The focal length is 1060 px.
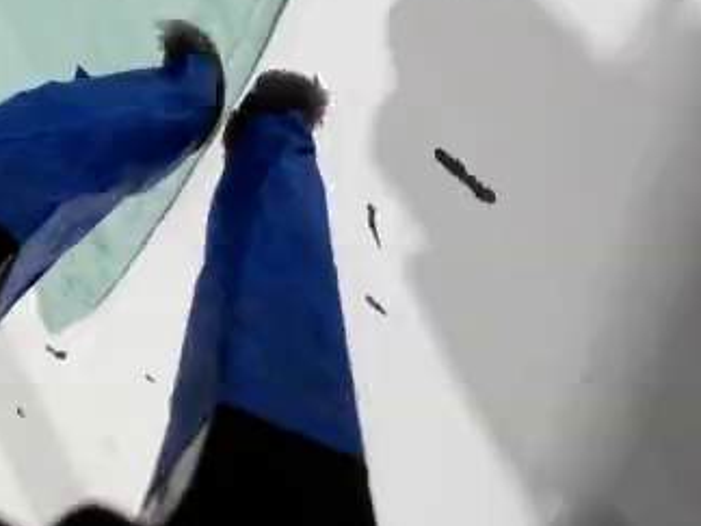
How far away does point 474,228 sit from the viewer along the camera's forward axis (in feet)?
0.719

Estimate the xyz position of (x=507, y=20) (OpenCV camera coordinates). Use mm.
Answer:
(30, -47, 209)

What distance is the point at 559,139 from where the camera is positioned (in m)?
0.206

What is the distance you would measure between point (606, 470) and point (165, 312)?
12.1 centimetres

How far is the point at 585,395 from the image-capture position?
0.689 ft

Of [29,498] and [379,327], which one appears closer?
[379,327]

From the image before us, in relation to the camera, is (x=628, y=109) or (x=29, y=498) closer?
(x=628, y=109)

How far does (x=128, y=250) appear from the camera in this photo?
28.6 centimetres

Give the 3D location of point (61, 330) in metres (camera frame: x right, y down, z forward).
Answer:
(-0.085, 0.020, 0.309)

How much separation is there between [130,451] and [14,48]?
4.90 inches

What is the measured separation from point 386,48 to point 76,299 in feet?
0.421

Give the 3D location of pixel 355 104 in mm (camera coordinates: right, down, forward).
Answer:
(1, -35, 233)

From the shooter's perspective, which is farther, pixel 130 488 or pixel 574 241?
pixel 130 488

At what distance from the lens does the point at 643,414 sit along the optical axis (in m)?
0.204

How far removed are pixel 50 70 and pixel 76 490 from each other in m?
0.123

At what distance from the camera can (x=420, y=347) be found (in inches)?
9.09

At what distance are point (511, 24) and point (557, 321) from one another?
5.8 centimetres

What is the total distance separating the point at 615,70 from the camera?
197 mm

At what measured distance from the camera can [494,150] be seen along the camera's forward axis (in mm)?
214

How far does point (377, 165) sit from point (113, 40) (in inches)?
3.68

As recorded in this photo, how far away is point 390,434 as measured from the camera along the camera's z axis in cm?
23.9
